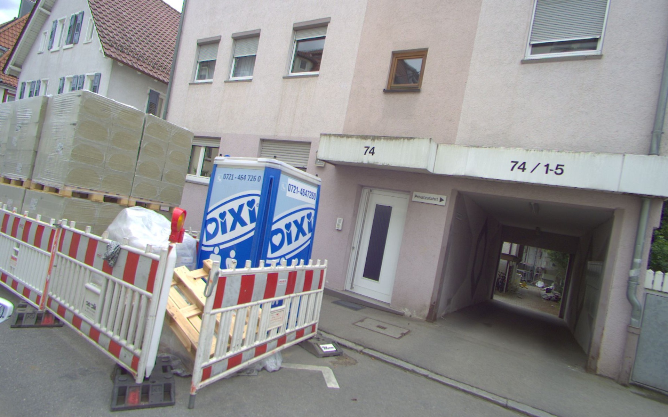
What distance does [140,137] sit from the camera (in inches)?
197

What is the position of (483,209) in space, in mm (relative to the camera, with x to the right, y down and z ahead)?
(3950, -226, 9145)

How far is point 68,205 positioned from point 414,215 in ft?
17.4

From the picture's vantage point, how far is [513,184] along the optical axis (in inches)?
221

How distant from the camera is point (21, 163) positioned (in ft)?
16.8

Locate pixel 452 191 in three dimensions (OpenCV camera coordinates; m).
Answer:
(2.08, -0.44, 6.12)

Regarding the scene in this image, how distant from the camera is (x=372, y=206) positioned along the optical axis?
7.10 m

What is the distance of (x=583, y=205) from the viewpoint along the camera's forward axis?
513 cm

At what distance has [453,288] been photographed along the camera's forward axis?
733 cm

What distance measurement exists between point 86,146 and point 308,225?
3.06m

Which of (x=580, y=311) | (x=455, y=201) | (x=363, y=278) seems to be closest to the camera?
(x=455, y=201)

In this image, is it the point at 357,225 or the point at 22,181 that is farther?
the point at 357,225

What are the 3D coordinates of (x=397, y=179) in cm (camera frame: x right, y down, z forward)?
(120, -70, 664)

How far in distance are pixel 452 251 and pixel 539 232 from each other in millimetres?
8127

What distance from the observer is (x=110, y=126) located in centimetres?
468

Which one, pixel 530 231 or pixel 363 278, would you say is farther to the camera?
pixel 530 231

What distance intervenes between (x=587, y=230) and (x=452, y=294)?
5.42 meters

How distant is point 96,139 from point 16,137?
78.8 inches

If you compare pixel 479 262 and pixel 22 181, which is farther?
pixel 479 262

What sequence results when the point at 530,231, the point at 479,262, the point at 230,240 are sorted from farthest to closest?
the point at 530,231
the point at 479,262
the point at 230,240

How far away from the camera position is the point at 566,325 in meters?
10.6

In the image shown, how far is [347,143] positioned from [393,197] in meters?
1.41

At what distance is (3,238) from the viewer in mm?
4720
